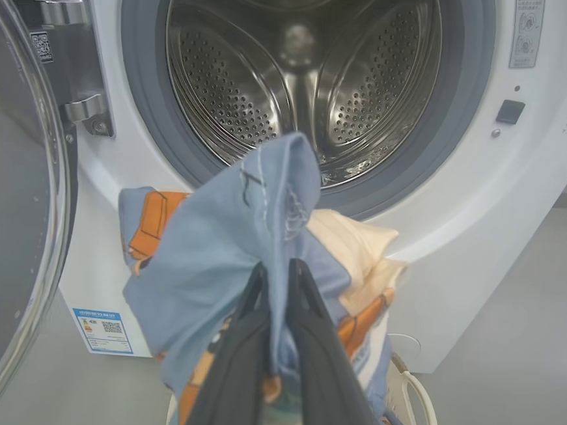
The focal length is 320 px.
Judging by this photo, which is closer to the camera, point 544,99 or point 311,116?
point 544,99

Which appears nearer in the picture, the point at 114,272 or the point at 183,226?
the point at 183,226

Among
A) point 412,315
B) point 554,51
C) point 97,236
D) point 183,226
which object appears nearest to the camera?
point 183,226

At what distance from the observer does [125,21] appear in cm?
28.1

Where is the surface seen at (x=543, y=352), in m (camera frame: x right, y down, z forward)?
(0.565, 0.302, 0.638)

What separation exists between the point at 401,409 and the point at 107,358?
0.479 m

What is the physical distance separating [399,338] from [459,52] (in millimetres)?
395

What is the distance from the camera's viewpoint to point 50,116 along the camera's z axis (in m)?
0.164

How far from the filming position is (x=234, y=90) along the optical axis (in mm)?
641

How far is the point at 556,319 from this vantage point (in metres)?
0.725

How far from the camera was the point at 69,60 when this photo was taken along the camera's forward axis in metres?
0.271

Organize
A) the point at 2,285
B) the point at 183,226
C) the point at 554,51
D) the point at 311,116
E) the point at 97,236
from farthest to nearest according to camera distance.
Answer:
the point at 311,116 → the point at 97,236 → the point at 554,51 → the point at 2,285 → the point at 183,226

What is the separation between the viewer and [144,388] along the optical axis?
1.628 feet

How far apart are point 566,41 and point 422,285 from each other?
298 mm

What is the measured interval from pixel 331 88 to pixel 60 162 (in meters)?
0.561

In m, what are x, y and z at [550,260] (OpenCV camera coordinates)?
(0.827, 0.146, 0.936)

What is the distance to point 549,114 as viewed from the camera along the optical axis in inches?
12.01

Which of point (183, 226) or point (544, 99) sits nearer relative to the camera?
point (183, 226)

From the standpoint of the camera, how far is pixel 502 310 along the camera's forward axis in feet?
2.405

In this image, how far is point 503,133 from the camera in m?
0.329

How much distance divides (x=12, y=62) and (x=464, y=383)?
738 millimetres

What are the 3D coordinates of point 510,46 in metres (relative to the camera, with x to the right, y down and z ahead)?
(0.207, -0.152, 0.288)

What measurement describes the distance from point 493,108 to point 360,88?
0.368 metres
